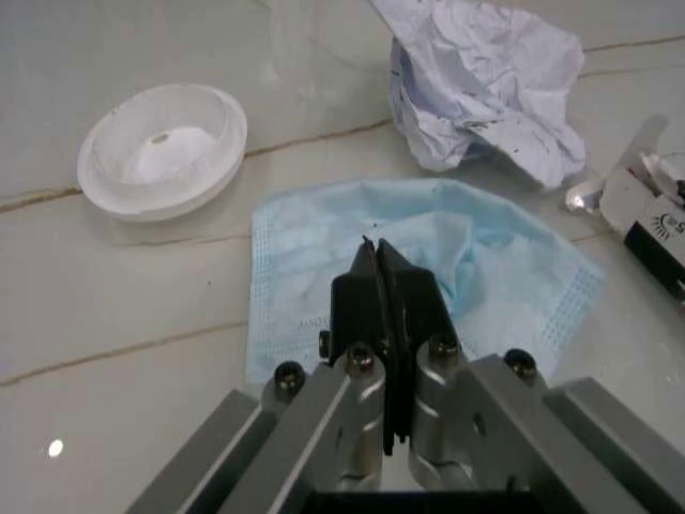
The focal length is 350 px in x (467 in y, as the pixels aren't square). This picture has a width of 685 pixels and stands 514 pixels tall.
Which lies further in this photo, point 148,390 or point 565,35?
point 565,35

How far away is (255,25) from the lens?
31.2cm

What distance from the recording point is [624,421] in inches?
2.61

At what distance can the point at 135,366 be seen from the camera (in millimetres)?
146

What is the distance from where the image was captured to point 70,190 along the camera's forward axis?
20.4cm

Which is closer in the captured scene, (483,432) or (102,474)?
(483,432)

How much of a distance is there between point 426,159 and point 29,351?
20.1 centimetres

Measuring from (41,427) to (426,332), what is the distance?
14.8cm

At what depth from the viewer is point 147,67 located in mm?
277

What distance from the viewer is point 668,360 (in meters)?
0.14

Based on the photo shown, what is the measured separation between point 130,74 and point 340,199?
207 mm

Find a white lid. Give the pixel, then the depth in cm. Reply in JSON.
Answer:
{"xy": [164, 149], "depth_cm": 21.5}

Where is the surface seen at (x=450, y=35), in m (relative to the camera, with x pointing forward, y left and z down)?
(0.195, -0.061, -0.093)

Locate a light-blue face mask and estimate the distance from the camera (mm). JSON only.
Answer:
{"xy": [490, 274], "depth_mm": 148}

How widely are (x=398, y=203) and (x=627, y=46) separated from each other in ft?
0.83

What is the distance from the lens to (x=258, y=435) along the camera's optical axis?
0.07 meters

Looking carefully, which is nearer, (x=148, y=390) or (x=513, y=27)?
(x=148, y=390)

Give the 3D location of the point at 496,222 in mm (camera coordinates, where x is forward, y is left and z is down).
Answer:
(158, -71, -12)

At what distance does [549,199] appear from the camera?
0.19 m
